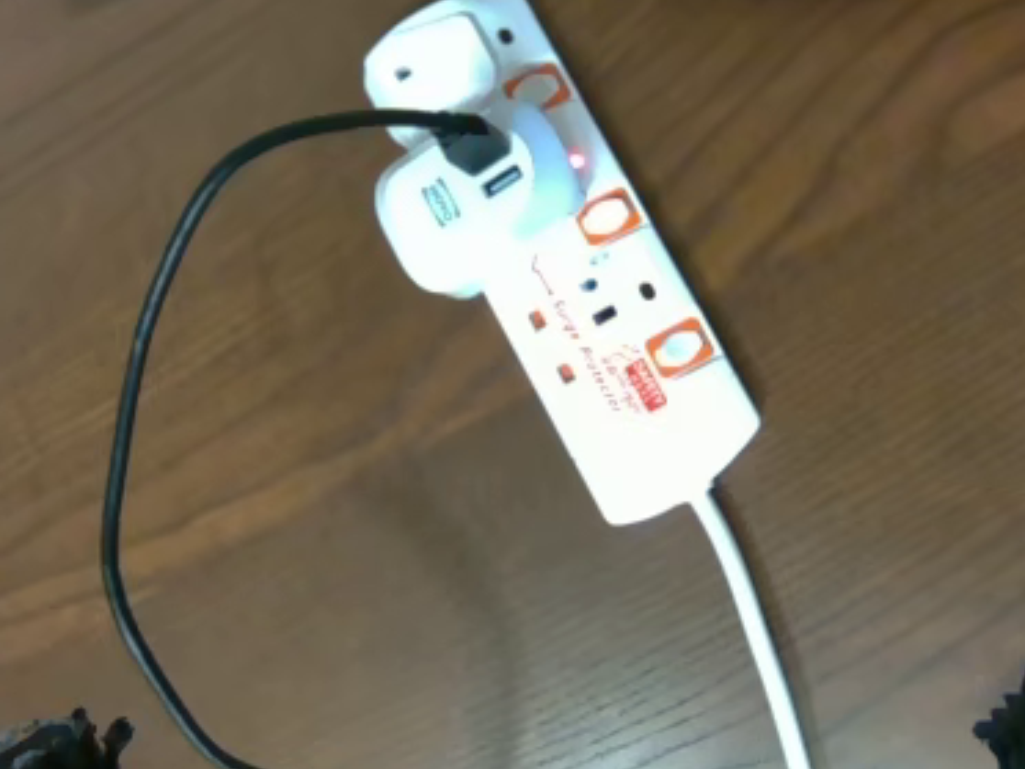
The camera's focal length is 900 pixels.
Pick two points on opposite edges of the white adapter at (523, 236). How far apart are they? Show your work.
True size: about 20.5 cm
Endpoints: (403, 23), (675, 506)
Size in pixels = sqrt((675 - 403)^2 + (506 - 23)^2) = 554 px
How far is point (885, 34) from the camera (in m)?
0.319
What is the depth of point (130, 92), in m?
0.392
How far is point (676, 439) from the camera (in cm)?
31.3
